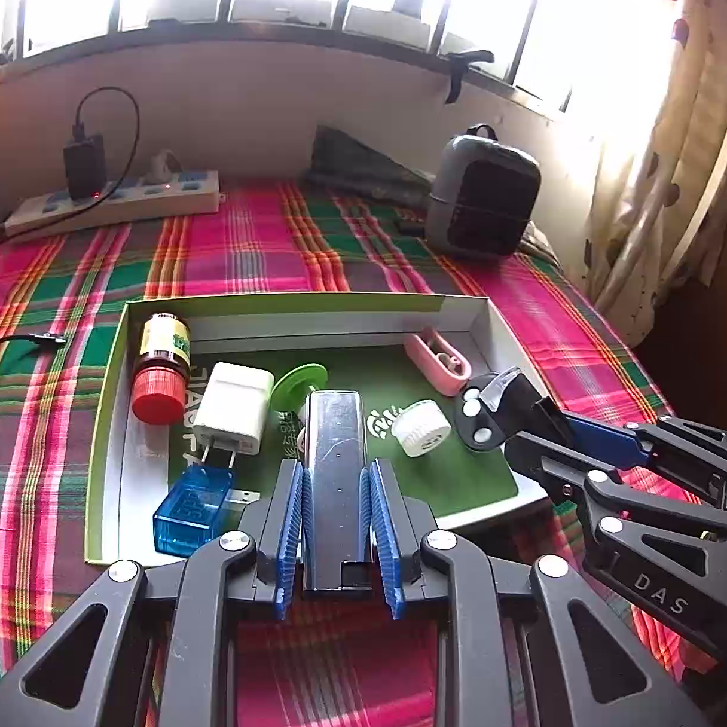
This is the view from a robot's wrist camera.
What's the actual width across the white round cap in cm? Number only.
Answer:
2.7
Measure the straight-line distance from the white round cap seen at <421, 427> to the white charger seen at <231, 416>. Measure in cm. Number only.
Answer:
9.3
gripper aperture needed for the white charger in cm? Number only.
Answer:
3.3
